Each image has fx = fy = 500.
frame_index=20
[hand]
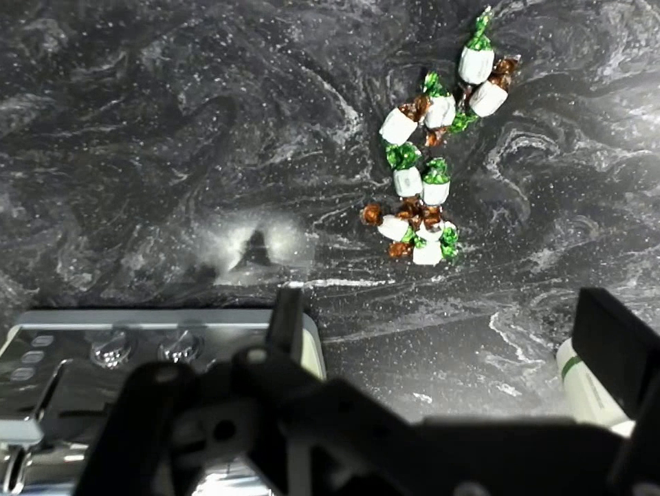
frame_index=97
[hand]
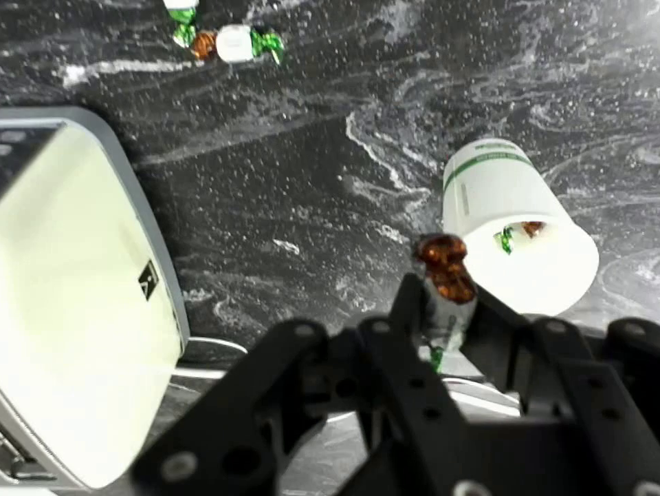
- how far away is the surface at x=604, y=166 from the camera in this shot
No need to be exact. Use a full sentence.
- The estimated depth of the surface at x=604, y=166 from the camera is 36 cm.
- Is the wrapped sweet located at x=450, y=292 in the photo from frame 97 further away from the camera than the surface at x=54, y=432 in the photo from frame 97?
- no
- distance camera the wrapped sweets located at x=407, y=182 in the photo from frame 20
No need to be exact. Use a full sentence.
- The range from the camera to the wrapped sweets located at x=407, y=182 in the photo from frame 20 is 37 cm.
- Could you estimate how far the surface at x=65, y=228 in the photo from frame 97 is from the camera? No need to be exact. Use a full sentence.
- The surface at x=65, y=228 in the photo from frame 97 sits 31 cm from the camera.
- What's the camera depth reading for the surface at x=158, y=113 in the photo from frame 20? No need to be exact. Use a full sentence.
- The depth at the surface at x=158, y=113 in the photo from frame 20 is 36 cm.
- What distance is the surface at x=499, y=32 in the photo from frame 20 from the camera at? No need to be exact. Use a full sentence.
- Relative to the camera, the surface at x=499, y=32 in the photo from frame 20 sits at a depth of 32 cm.
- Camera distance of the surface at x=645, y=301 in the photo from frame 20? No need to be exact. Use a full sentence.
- Looking through the camera, the surface at x=645, y=301 in the photo from frame 20 is about 45 cm away.
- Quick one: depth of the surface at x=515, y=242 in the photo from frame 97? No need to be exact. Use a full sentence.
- The distance between the camera and the surface at x=515, y=242 in the photo from frame 97 comes out to 35 cm.
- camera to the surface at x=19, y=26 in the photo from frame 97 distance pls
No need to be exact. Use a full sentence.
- Measured from the camera, the surface at x=19, y=26 in the photo from frame 97 is 32 cm away.
